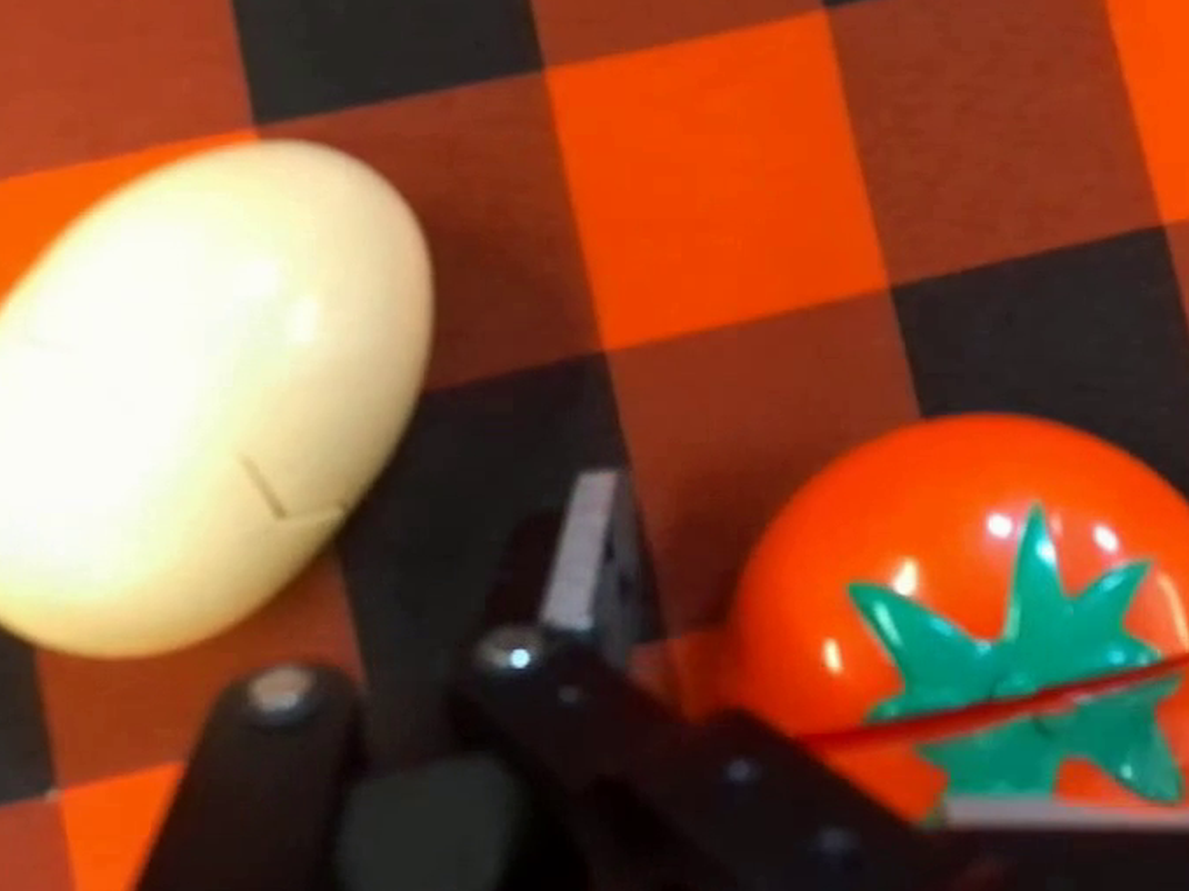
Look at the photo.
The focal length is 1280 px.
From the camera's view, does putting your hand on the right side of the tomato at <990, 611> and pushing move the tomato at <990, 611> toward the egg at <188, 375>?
yes

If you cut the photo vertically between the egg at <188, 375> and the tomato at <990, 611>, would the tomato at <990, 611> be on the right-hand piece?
yes

